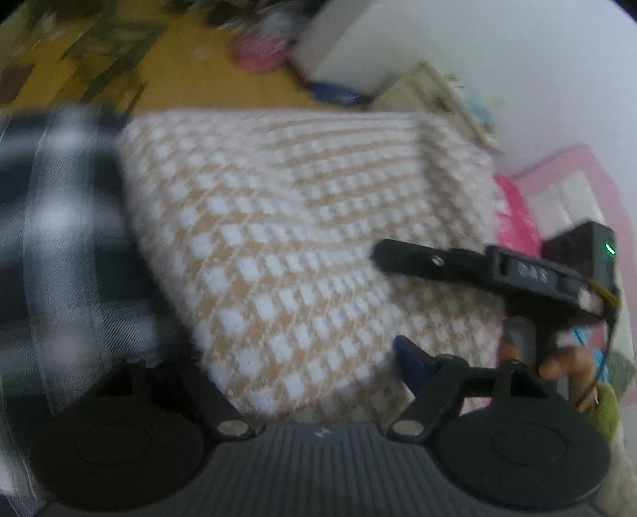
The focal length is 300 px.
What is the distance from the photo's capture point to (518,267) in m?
0.13

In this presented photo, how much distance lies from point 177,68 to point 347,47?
875mm

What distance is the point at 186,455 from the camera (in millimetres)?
49

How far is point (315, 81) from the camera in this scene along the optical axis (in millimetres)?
1470

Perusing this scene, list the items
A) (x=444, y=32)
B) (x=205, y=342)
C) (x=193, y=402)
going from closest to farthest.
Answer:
(x=193, y=402) → (x=205, y=342) → (x=444, y=32)

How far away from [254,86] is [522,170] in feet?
5.13

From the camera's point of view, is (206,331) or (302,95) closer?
(206,331)

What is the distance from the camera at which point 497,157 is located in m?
1.48

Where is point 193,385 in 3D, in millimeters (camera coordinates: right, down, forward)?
(-38, 33, 79)

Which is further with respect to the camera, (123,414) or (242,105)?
(242,105)

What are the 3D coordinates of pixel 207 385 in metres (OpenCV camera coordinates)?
(-0.034, 0.033, 0.081)

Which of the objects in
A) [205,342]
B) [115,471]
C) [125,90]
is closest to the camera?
[115,471]

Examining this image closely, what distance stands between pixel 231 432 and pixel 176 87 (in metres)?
1.41

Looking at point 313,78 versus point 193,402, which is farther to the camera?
point 313,78

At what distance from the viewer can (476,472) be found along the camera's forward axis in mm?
43

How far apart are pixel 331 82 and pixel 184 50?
86.1cm

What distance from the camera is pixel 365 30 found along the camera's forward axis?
3.756 feet

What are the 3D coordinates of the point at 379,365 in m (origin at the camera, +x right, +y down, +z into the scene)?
(0.026, 0.040, 0.126)

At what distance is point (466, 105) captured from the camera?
3.889 feet

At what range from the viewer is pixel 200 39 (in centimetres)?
118.4

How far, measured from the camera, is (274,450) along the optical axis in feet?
0.18

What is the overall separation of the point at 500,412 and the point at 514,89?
2.00 m

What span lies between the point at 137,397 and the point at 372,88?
196.9 cm
